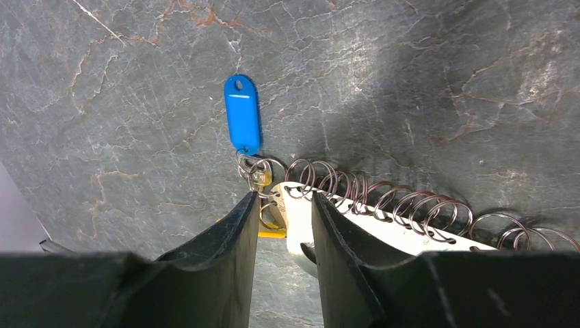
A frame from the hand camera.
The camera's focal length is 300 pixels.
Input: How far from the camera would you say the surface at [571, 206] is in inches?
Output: 4.6 inches
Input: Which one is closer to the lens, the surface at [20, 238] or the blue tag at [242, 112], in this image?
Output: the blue tag at [242, 112]
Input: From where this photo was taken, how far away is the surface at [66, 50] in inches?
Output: 9.2 inches
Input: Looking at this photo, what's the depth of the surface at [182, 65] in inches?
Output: 7.1 inches
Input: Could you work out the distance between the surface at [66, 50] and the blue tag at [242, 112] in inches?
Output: 6.9 inches
